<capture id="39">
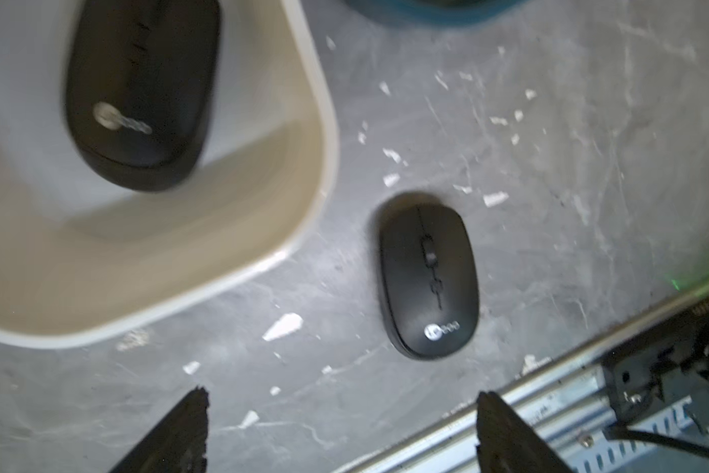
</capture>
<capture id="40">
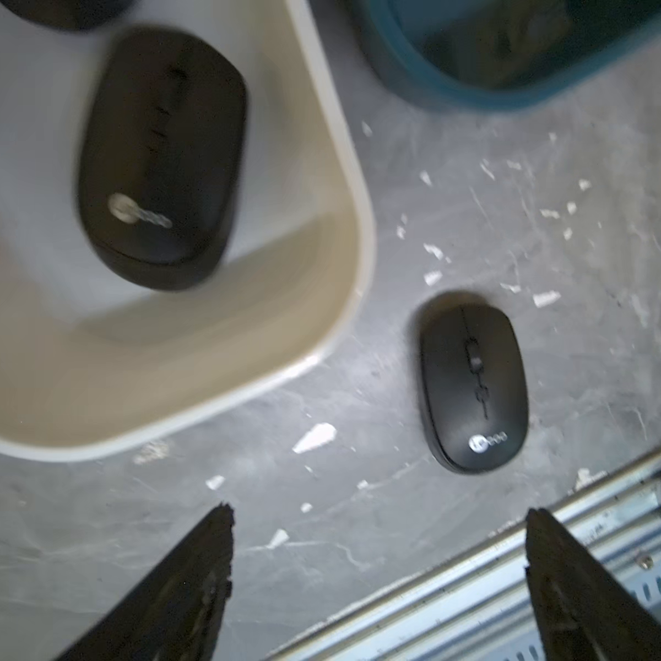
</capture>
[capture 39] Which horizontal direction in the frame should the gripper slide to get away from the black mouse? Right.
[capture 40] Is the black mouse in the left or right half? Left.
